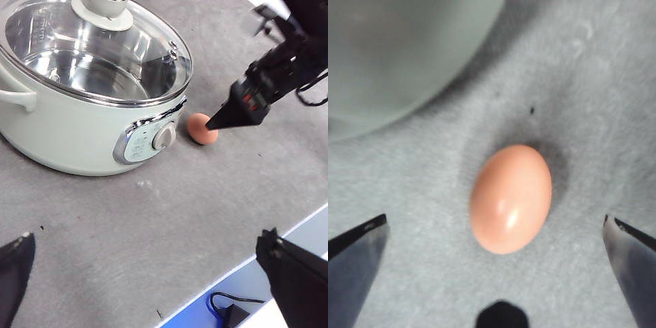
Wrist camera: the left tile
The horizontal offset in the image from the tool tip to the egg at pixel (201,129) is 85 millimetres right.
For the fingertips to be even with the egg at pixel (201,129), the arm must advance 406 millimetres.
